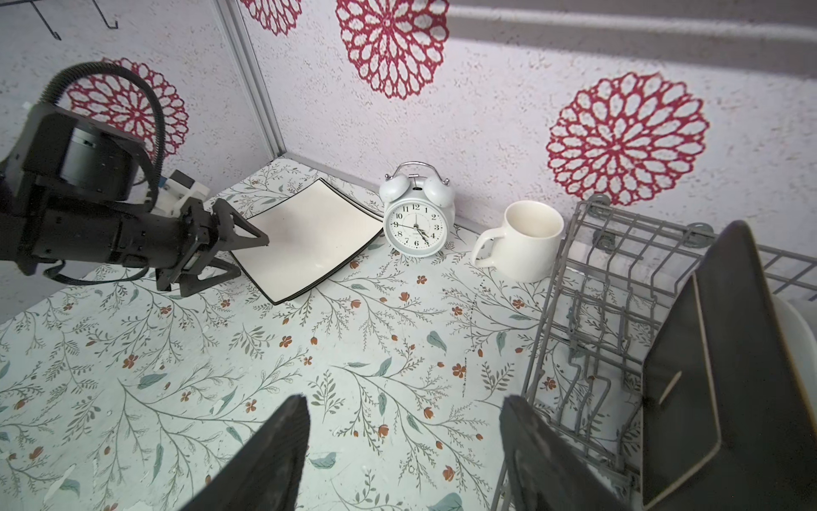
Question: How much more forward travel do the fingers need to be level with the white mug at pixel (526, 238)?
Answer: 12 in.

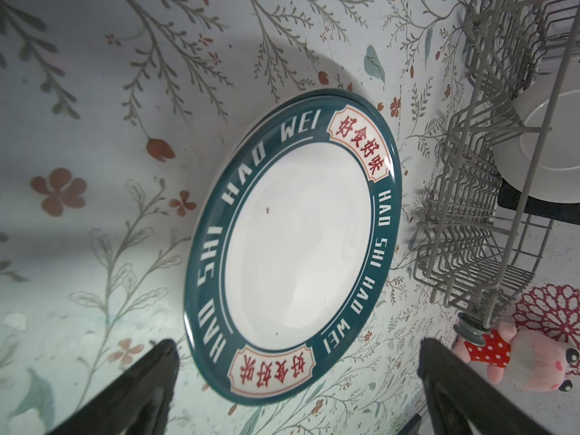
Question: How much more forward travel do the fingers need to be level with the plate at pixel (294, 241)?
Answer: 3 in.

